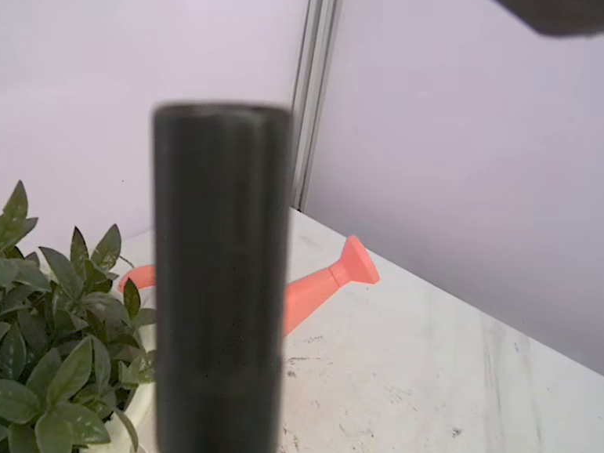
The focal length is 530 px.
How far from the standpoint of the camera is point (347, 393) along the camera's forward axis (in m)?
0.473

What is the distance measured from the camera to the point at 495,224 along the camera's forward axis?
0.664 meters

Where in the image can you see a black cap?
(222, 288)

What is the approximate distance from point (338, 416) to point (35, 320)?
0.306 m

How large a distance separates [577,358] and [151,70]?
0.556 metres

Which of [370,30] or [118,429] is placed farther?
[370,30]

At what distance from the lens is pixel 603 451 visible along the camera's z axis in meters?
0.479

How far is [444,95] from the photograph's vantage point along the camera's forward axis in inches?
26.30

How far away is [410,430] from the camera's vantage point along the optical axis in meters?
0.452

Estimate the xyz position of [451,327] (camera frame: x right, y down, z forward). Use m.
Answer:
(0.155, 0.104, 0.596)

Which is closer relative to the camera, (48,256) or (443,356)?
(48,256)

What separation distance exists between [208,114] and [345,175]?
0.736 metres

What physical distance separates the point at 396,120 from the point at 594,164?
0.223 metres

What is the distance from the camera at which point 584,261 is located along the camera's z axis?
616 millimetres

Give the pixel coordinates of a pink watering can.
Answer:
[327,280]

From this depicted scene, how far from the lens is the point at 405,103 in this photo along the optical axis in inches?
27.60

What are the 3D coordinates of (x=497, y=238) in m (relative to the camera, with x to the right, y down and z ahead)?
(0.221, 0.017, 0.668)

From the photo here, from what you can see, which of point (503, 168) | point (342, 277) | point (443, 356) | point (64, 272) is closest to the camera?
point (64, 272)

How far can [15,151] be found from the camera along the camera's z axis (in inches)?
18.32
